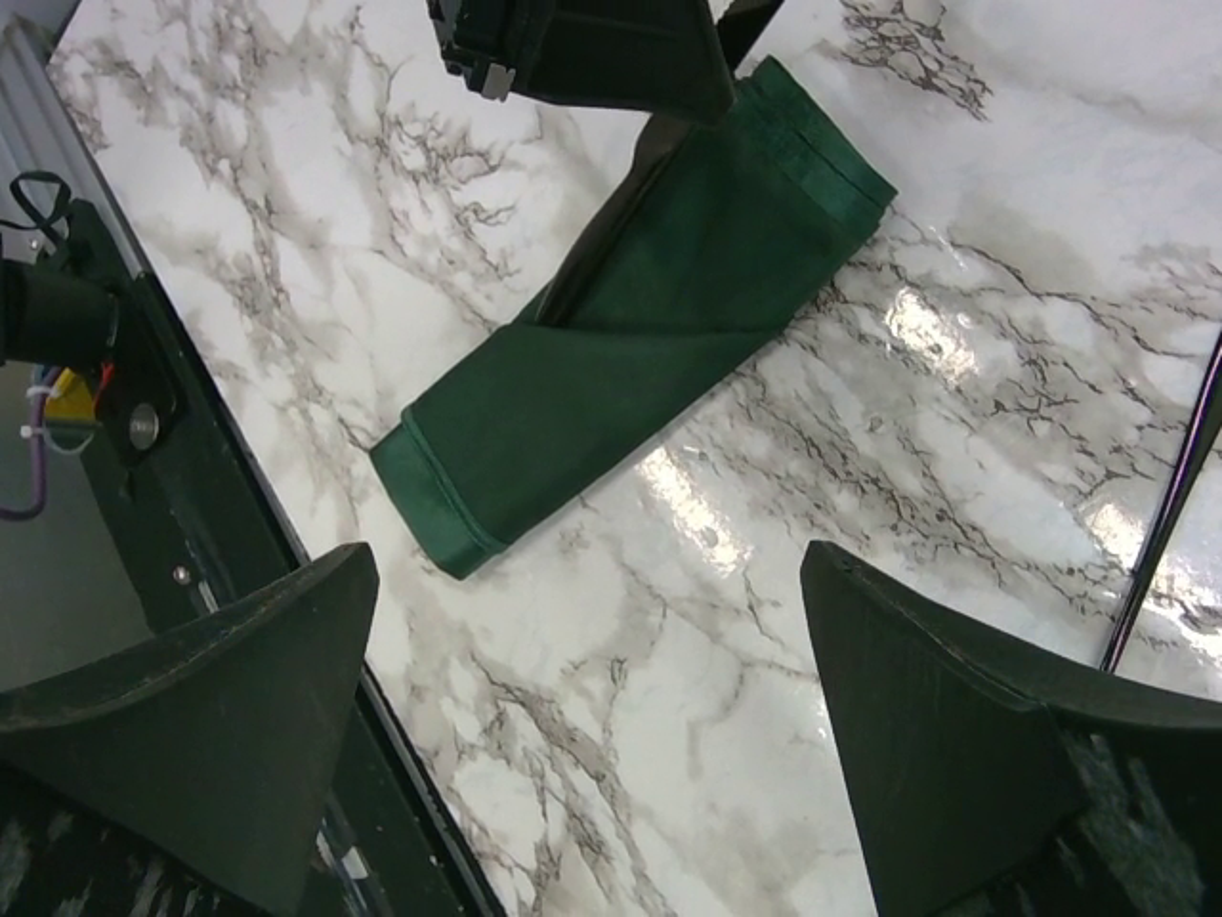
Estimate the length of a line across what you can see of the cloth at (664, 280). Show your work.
Real span: about 24.8 cm
Opposite edges: (419, 542), (822, 113)
Span in the image = sqrt((822 - 419)^2 + (542 - 113)^2) = 589 px
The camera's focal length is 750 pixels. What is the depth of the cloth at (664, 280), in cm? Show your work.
Distance from the camera = focal length * real span / span in the image = 750 * 24.8 / 589 = 31.6 cm
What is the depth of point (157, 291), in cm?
50.1
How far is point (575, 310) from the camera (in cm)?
32.0
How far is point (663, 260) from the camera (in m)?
0.30
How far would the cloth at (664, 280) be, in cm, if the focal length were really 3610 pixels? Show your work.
Distance from the camera = focal length * real span / span in the image = 3610 * 24.8 / 589 = 152.0 cm
